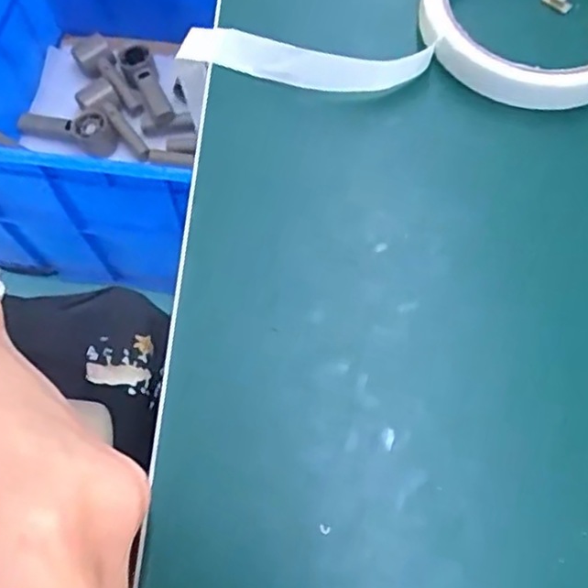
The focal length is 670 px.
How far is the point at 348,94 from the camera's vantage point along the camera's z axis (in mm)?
267

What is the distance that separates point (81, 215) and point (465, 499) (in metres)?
0.687

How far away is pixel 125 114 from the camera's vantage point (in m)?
1.030

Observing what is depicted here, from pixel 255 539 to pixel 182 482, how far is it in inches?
1.12

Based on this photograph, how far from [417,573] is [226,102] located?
188mm

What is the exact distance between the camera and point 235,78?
0.901 feet

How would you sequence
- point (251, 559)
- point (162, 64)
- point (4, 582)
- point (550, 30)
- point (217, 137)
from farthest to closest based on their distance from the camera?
point (162, 64) > point (550, 30) > point (217, 137) > point (251, 559) > point (4, 582)

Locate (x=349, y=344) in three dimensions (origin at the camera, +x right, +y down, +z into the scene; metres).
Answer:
(0.019, 0.017, 0.229)

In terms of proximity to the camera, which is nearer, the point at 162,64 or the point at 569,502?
the point at 569,502

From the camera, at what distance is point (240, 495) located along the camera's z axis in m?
0.208

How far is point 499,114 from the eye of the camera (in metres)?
0.269

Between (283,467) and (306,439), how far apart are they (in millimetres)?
12

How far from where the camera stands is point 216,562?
0.663 ft

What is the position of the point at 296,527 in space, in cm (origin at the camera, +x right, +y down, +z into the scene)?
(0.1, 7.1, 20.5)

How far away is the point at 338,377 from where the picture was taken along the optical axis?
224mm

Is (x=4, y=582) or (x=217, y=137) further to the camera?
(x=217, y=137)

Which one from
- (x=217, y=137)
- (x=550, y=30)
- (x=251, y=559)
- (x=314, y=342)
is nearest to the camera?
(x=251, y=559)

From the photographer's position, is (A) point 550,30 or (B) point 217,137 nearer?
(B) point 217,137

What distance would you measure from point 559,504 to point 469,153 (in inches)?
5.31

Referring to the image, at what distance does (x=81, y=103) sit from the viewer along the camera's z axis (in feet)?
3.327

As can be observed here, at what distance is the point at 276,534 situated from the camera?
205 millimetres

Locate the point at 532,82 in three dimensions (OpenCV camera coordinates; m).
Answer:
(0.090, -0.080, 0.254)

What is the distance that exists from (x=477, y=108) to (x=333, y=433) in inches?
5.73
